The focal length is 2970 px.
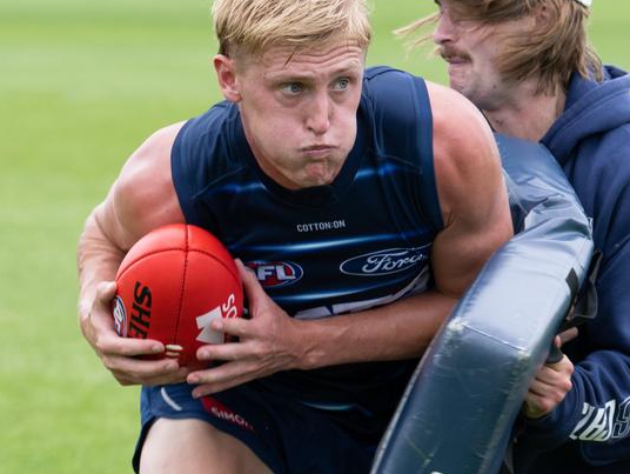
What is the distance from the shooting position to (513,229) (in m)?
8.77

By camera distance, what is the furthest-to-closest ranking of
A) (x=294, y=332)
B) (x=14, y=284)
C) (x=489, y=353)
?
(x=14, y=284) > (x=294, y=332) > (x=489, y=353)

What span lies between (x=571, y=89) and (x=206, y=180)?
4.69 feet

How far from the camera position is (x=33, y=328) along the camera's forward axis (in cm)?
1924

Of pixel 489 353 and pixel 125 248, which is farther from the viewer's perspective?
pixel 125 248

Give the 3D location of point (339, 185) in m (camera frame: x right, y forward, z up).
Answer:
(0.07, 8.61, 0.15)

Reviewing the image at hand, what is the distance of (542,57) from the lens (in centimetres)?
948

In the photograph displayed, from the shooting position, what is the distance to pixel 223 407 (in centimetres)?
950

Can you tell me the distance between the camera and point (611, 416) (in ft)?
27.9

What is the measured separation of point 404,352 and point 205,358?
92cm

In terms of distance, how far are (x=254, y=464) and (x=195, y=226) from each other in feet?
3.19

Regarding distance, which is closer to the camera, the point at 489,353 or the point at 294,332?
the point at 489,353

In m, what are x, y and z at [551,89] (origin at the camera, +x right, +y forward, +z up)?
(0.77, 9.68, 0.48)

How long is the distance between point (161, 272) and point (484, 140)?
3.28 ft

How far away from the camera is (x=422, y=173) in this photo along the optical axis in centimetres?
855

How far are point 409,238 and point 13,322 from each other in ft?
35.9

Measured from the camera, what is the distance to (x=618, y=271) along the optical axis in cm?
873

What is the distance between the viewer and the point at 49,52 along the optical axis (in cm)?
5417

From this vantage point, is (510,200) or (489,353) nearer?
(489,353)

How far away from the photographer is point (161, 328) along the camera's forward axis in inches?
335

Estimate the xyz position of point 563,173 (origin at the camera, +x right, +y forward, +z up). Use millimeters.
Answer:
(764, 9139, 195)

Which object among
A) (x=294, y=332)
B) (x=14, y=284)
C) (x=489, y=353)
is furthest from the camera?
(x=14, y=284)

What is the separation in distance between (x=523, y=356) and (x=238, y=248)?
76.3 inches
